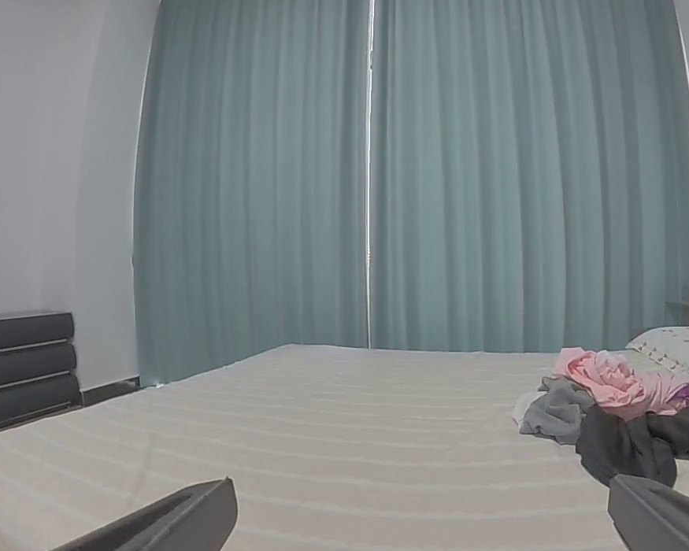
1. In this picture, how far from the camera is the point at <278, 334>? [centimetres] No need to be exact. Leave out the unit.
228
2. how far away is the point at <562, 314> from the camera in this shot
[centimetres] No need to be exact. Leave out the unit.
176
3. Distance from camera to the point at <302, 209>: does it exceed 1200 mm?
Yes.
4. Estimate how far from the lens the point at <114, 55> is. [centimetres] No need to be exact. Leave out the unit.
239
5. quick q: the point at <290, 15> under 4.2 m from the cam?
Yes.
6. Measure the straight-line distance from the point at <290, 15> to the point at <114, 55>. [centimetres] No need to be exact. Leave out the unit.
119
